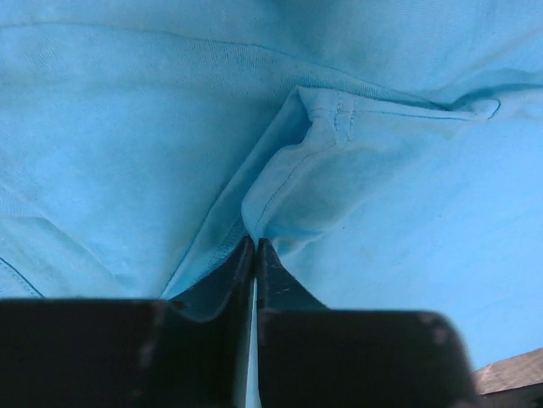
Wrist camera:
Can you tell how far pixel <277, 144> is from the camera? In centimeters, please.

12.9

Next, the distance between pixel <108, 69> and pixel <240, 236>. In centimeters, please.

8.4

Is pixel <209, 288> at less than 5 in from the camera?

Yes

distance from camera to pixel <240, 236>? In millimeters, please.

151

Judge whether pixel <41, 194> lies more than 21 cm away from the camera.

No

